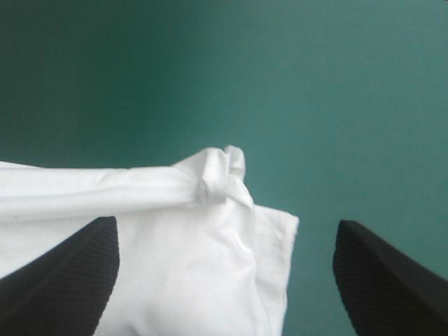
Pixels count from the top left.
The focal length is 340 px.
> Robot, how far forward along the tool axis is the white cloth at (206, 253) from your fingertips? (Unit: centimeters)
11.9 centimeters
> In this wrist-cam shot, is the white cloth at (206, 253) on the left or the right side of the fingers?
left
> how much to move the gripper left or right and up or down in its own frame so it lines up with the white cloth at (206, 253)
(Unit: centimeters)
left: 1.5 centimeters and down: 9.5 centimeters
